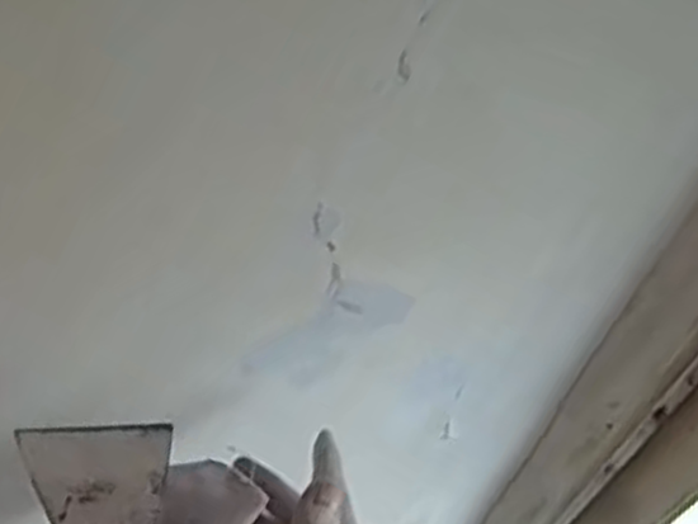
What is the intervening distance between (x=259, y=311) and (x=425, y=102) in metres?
0.143

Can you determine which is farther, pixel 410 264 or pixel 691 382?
pixel 691 382

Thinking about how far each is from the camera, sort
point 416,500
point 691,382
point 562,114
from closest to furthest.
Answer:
point 562,114 → point 691,382 → point 416,500

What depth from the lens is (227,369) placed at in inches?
21.45

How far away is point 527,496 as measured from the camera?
900 mm

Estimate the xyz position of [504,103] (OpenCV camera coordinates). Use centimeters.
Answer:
(6.5, -6.8, 44.7)

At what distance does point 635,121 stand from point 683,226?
137 millimetres

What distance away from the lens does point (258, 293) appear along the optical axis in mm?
493

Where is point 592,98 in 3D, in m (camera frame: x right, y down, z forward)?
(0.107, -0.073, 0.478)

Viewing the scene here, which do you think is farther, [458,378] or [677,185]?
[458,378]

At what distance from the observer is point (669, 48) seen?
466 mm

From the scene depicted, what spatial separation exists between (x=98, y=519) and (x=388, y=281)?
198 millimetres

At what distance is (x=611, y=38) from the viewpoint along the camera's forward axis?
1.465ft

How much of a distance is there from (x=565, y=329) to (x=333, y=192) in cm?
27.4

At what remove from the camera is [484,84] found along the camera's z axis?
0.429 metres

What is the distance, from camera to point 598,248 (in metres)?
0.592

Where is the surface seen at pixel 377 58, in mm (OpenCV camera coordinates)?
(10, -77, 392)

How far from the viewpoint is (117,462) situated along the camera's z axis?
17.16 inches

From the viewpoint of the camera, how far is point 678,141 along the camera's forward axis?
53.5cm

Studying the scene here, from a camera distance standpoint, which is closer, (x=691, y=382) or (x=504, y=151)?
(x=504, y=151)

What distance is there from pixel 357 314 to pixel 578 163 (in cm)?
13.5

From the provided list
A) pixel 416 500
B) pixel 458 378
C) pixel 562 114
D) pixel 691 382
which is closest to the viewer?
pixel 562 114

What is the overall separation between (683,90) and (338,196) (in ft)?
0.560
